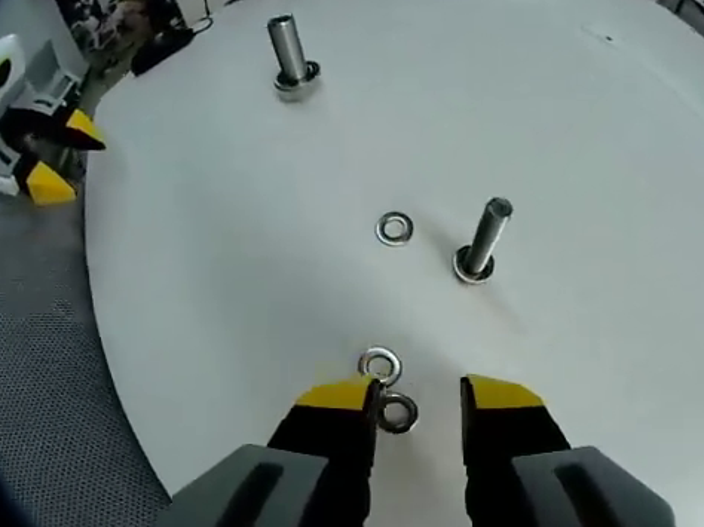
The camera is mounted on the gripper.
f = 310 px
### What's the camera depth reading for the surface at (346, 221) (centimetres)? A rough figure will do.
17 centimetres

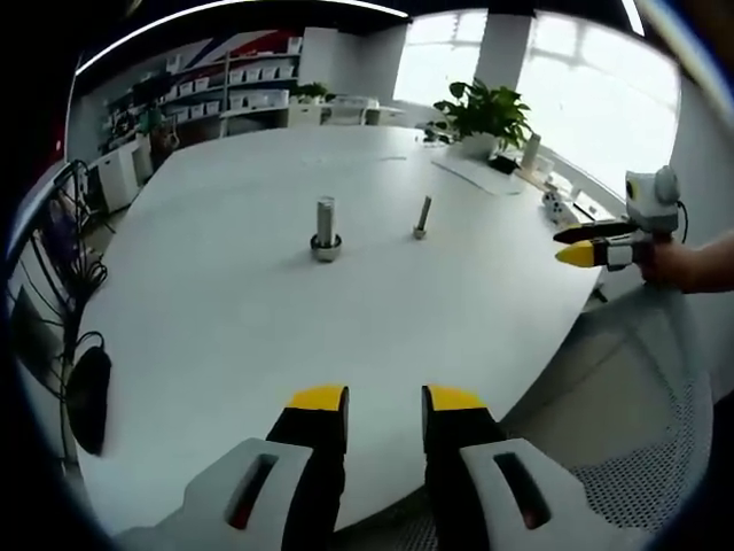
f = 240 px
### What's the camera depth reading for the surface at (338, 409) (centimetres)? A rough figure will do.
8 centimetres

